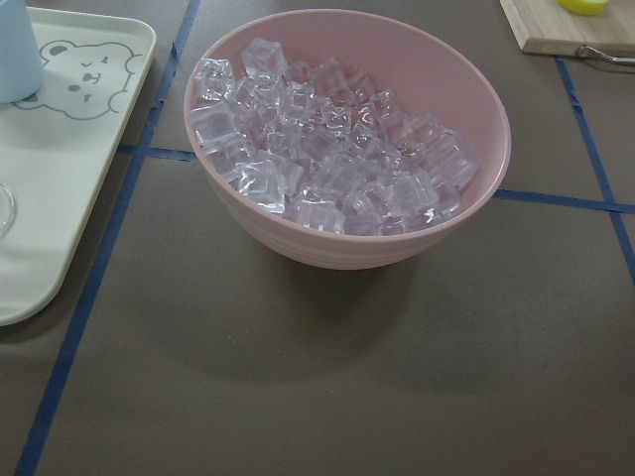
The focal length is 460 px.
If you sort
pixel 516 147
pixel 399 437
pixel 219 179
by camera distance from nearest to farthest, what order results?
pixel 219 179
pixel 399 437
pixel 516 147

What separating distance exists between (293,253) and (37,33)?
0.361 metres

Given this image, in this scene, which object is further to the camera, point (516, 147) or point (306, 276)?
point (516, 147)

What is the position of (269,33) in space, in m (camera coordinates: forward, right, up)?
(0.327, -0.034, 0.147)

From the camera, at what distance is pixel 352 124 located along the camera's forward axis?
0.342 metres

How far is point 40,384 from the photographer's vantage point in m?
0.267

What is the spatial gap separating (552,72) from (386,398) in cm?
39.8

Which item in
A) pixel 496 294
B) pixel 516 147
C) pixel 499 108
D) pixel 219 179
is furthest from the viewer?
pixel 516 147

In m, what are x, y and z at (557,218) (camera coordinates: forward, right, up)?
(0.379, 0.196, 0.018)

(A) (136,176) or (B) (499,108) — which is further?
(A) (136,176)

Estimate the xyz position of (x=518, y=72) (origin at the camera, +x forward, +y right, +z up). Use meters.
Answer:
(0.480, 0.209, 0.175)

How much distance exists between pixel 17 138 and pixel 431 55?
1.063ft

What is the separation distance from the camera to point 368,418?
27.7 cm

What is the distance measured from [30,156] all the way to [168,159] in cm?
10.2

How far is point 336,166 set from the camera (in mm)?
302

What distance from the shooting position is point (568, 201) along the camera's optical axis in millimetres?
391

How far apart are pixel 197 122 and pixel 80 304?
141mm

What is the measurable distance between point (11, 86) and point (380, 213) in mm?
316

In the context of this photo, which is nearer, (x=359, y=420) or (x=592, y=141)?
(x=359, y=420)

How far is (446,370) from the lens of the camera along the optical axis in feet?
0.982

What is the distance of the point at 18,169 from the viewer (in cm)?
34.5

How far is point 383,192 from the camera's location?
29.0 centimetres

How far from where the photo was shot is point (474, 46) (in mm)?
498
